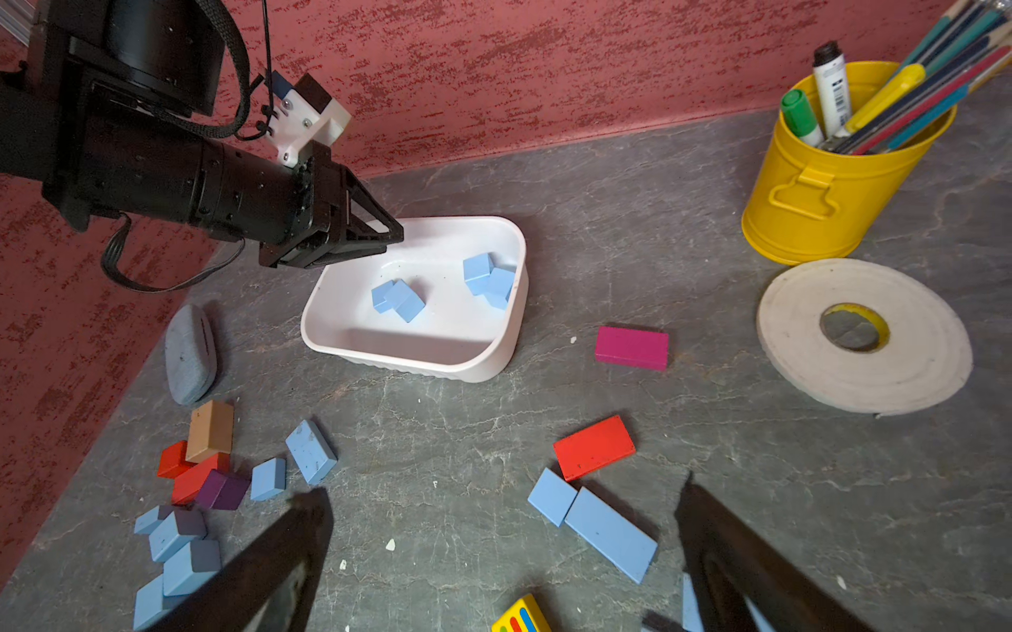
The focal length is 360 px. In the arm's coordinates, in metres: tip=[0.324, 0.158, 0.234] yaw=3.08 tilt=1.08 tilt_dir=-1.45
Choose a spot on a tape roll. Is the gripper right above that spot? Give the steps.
Tape roll: pixel (902, 356)
Where the gripper would land: (593, 544)
Offset right in the image ≈ 0.235 m
Offset up in the image ≈ 0.107 m
Image right, in the arm's axes = (cos(yaw), sin(yaw)) = (cos(3.08), sin(3.08)) = (-0.998, 0.062)
Image up, in the arm's axes = (-sin(yaw), cos(yaw)) = (-0.062, -0.998)
Move = offset right * image right + offset up * image up = 0.235 * (-0.998, 0.062) + 0.107 * (-0.062, -0.998) = (-0.241, -0.092) m
New position = tip + move = (0.324, 0.158) + (-0.241, -0.092) = (0.083, 0.066) m
Distance to move = sqrt((-0.241)^2 + (-0.092)^2) = 0.258 m
Lined up (within 0.02 m)? 0.258 >= 0.02, so no
